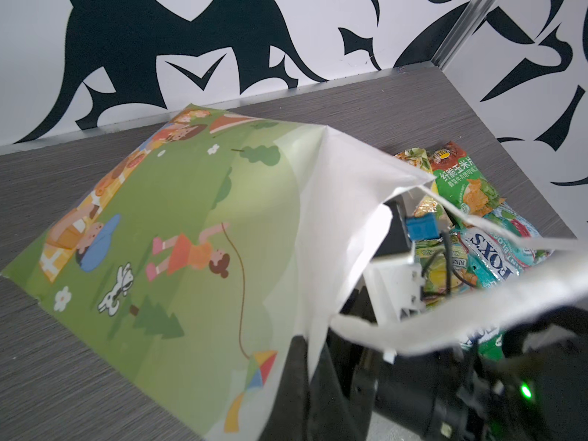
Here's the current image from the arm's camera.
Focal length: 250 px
- Could you work out the distance between the point at <135, 118> and the point at <166, 250> in inches?
= 13.6
- Tell me the distance from the camera to the point at <144, 27>. Answer in inches.
= 12.0
- I need to know if the point at <135, 118> is closer than 30in to the camera. (Y/N)
= Y.
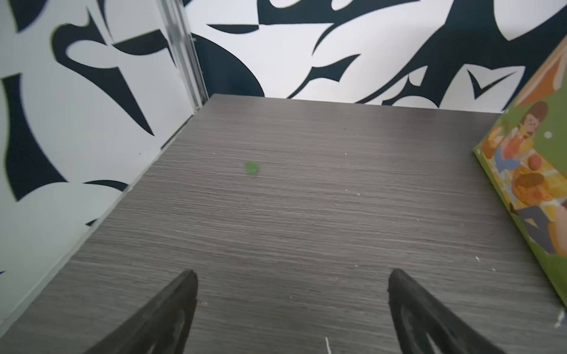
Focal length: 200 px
- Could you work out the distance between the point at <444, 27> and the point at <240, 217> in inches?
= 17.7
- Tell me the distance from the camera to the point at <332, 233>. Answer in inches.
= 8.2
- I need to know if the point at <96, 159> is closer than 5.4in to the camera. (Y/N)
= N.
